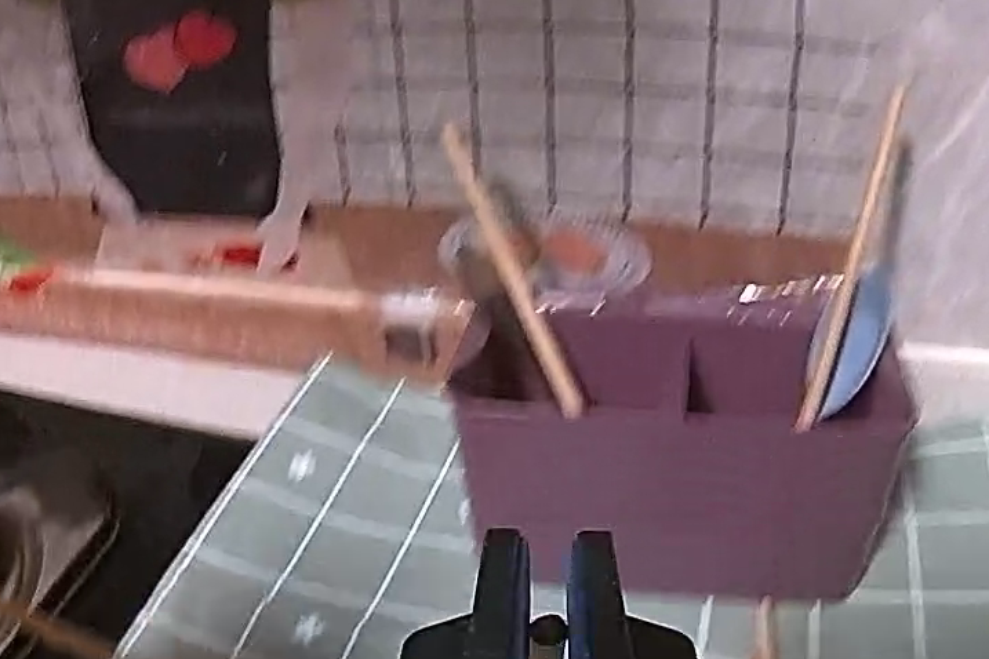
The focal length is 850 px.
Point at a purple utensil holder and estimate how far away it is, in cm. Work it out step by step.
Location: (684, 459)
Edges: (461, 445), (903, 453)
Span in the image = √((903 - 461)² + (453 - 445)²) = 442 px
True span ≈ 17.9 cm
Distance = focal length · true span / span in the image = 850 · 17.9 / 442 = 34.4 cm
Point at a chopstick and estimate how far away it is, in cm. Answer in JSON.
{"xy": [553, 366], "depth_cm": 38.1}
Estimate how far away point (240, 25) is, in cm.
43.8
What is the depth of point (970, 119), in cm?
37.1
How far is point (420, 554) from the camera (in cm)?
40.5
